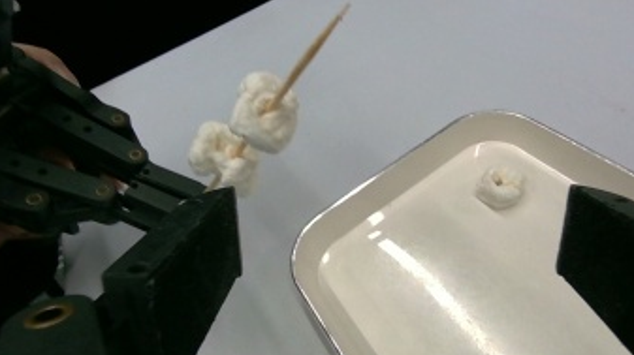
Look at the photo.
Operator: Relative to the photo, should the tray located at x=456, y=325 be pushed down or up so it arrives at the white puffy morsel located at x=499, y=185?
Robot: Up
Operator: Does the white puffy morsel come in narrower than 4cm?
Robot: Yes
